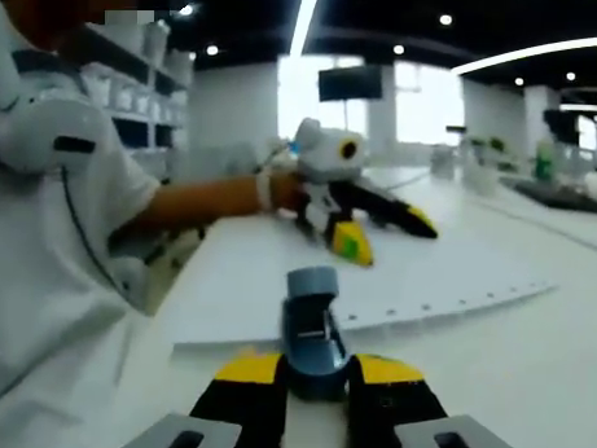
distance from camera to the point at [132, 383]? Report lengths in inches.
About 4.3in.
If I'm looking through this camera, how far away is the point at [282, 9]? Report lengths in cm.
About 282.6cm.
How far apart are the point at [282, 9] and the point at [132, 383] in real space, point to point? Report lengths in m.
About 3.994m.
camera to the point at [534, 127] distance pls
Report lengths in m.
About 3.680m.
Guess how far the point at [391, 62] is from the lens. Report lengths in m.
About 4.048m.
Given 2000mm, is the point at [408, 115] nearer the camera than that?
No.
